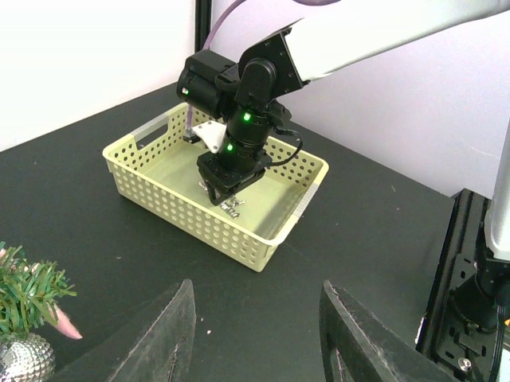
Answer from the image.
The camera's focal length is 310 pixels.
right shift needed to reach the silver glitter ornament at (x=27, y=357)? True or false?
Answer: false
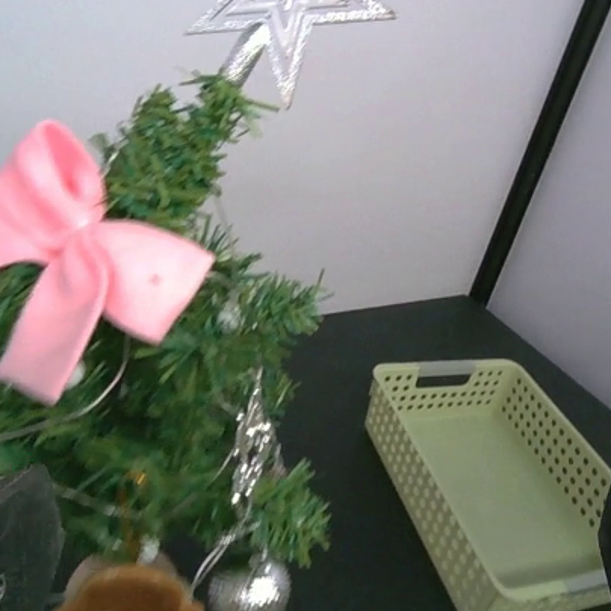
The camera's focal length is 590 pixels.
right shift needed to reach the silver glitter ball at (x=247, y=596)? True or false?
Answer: false
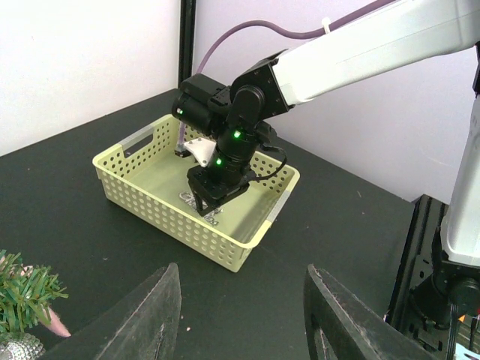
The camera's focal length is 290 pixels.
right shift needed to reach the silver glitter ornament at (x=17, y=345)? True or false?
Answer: false
